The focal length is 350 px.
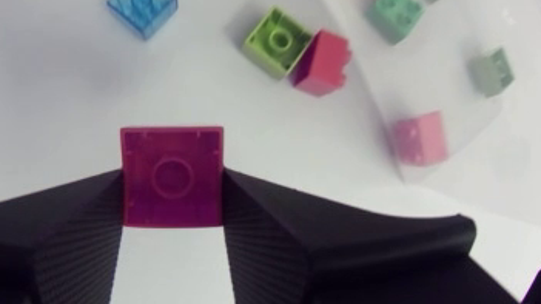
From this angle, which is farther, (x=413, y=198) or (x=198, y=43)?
(x=413, y=198)

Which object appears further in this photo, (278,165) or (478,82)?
(478,82)

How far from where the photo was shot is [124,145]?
0.096 meters

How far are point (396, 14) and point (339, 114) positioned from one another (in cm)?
8.1

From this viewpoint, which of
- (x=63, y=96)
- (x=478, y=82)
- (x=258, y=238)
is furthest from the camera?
(x=478, y=82)

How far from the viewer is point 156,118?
203 millimetres

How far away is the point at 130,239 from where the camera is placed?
198 mm

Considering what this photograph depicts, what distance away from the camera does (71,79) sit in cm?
19.2

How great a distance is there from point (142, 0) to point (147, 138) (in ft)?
0.423

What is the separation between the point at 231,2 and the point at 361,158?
135 mm

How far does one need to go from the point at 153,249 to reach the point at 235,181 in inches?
5.37

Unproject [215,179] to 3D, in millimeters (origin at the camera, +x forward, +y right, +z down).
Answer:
(104, -16, 8)

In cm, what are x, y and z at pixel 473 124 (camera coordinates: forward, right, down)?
(25.6, 17.1, -1.3)

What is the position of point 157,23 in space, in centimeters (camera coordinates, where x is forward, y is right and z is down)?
(19.3, -6.6, -7.7)

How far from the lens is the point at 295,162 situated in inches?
8.71

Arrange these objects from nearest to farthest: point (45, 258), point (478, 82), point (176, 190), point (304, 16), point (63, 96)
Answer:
point (45, 258)
point (176, 190)
point (63, 96)
point (304, 16)
point (478, 82)

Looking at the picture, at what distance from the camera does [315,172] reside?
0.735 ft

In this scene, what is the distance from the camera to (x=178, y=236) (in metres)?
0.205

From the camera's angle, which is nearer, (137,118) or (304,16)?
(137,118)

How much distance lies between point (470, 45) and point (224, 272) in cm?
26.1

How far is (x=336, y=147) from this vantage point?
0.228 meters

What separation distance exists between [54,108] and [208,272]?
0.142 metres

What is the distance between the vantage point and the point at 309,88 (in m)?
0.214
